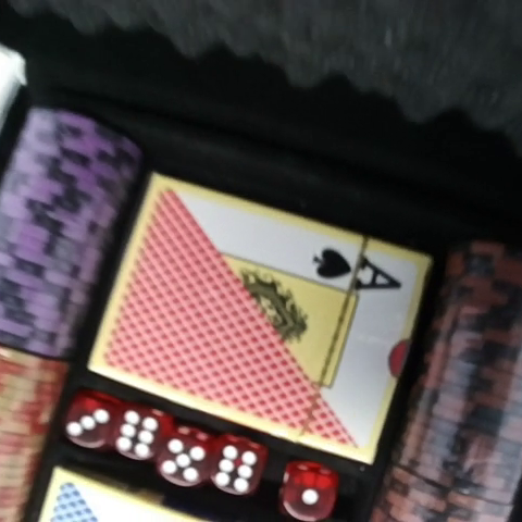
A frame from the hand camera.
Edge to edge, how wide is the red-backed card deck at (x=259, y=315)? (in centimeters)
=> 8.9 centimeters
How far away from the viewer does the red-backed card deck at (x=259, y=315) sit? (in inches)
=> 6.4 inches
